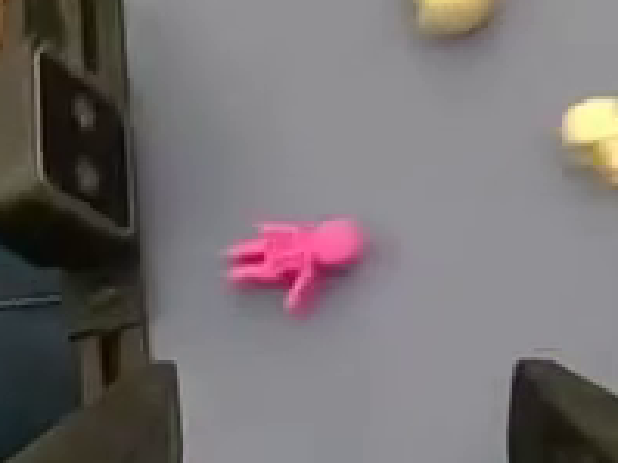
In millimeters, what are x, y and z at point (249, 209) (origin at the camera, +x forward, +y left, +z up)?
(280, 17, 6)

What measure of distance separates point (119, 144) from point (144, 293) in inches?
1.65

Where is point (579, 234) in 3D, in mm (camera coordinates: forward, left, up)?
(251, -65, -1)

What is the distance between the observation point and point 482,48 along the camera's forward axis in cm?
27.4

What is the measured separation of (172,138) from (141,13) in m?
0.045

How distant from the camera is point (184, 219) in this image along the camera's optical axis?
0.935 feet

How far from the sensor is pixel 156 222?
0.287 meters

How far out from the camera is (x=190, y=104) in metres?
0.296

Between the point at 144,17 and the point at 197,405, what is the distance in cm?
12.2

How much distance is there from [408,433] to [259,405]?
0.040 meters

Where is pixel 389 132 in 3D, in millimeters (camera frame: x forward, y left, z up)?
(274, -21, 27)

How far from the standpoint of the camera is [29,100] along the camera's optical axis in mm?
245

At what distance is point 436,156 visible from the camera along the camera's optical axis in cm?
26.8

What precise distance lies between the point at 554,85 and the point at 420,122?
0.035m

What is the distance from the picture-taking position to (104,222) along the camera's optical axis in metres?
0.261

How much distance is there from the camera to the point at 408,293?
10.20 inches

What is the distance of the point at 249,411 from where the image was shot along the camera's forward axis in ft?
0.859
